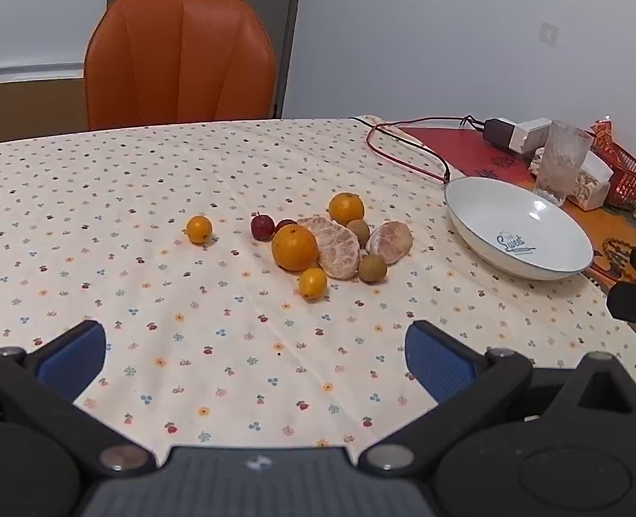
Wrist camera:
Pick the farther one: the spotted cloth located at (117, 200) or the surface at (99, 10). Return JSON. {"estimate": "surface at (99, 10)"}
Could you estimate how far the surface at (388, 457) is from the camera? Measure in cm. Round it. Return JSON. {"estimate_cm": 7}
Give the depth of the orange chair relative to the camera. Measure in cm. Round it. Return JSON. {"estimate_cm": 108}
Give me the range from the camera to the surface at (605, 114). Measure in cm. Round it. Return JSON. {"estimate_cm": 88}
